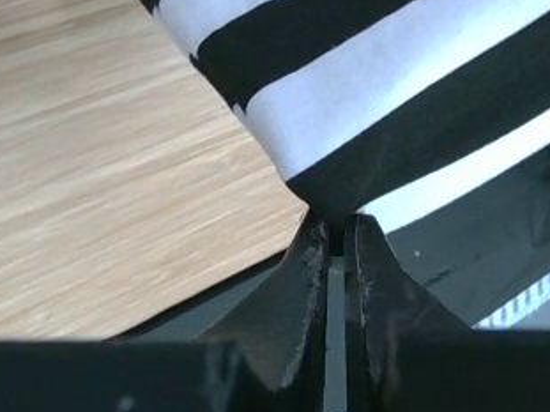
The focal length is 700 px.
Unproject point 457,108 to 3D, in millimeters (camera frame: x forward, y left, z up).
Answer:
(145, -39, 21)

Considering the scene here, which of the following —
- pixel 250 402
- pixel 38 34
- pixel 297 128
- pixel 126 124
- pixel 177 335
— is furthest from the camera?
pixel 177 335

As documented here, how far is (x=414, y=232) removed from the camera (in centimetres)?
36.2

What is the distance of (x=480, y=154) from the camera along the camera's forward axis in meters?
0.149

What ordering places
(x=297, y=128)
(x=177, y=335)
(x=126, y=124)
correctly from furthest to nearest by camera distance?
(x=177, y=335), (x=126, y=124), (x=297, y=128)

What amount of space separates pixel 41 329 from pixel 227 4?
178 millimetres

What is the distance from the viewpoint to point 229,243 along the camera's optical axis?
1.026ft

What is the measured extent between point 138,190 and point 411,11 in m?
0.162

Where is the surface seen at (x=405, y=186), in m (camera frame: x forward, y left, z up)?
(0.144, -0.028, 0.004)

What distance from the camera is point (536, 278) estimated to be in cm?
43.2

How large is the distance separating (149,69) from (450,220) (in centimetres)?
18.7

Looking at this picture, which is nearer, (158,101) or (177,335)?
(158,101)

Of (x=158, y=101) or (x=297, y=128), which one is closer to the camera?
(x=297, y=128)

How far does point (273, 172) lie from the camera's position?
310mm

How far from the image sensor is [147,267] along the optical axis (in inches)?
11.70

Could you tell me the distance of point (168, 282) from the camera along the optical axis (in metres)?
0.304

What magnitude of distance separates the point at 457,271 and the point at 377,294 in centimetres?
30.7

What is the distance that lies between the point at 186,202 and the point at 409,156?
0.542ft

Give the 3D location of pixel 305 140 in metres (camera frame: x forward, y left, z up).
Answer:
(0.138, -0.006, 0.013)

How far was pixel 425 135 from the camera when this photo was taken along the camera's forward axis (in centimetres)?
14.3

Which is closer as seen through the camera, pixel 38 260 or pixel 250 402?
pixel 250 402

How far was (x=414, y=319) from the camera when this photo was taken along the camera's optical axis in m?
0.087

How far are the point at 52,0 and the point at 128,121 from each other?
5.2 centimetres
